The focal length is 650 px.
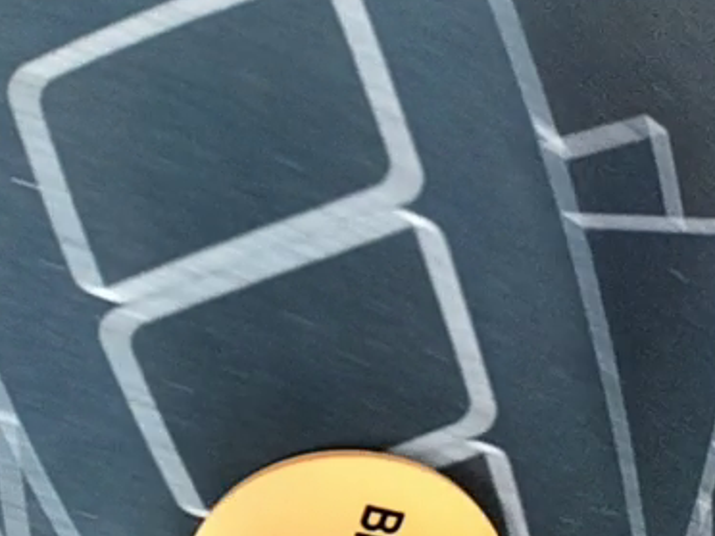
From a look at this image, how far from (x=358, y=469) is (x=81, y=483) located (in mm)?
41

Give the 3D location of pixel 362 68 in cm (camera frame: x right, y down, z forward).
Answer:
(0.1, -2.6, 8.2)

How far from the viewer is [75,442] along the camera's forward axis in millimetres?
86

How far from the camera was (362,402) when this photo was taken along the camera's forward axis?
0.292 ft

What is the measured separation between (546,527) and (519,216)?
0.164 ft

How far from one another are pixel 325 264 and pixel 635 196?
4.6cm

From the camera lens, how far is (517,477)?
0.094 m

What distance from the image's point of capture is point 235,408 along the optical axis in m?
0.087

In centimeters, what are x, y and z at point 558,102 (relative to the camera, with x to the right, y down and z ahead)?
(2.8, -2.3, 8.6)

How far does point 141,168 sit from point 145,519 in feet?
0.168

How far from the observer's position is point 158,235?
8.3 cm

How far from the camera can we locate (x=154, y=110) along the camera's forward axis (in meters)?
0.080

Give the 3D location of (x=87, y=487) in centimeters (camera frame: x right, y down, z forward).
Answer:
(-4.0, 3.2, 8.7)

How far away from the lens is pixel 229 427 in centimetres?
8.8

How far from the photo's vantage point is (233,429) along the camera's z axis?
0.288ft

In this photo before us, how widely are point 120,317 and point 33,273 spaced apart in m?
0.014

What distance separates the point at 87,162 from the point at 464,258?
5.2 centimetres

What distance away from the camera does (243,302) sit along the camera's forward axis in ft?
0.279
